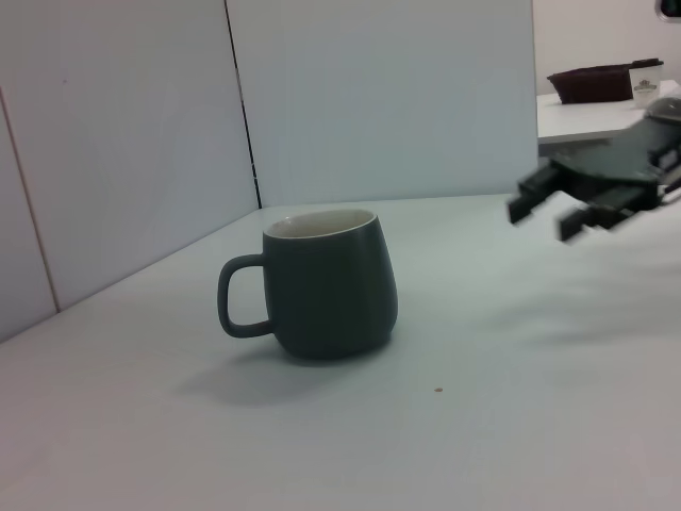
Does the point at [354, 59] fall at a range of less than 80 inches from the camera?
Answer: yep
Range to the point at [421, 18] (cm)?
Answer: 81.8 centimeters
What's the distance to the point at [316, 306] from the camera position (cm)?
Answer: 42.2 centimeters
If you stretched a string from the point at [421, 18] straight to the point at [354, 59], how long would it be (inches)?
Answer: 3.9 inches
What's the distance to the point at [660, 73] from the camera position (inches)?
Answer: 66.9 inches
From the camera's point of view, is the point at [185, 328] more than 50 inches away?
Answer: nope
